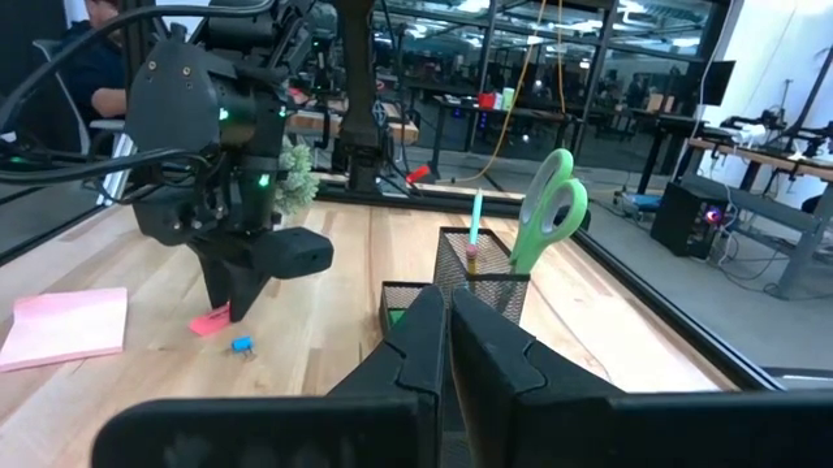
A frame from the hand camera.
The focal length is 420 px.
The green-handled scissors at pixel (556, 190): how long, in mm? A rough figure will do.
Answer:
91
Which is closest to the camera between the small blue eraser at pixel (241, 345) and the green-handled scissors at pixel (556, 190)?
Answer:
green-handled scissors
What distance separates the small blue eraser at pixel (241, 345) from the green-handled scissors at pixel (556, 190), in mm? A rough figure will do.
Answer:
281
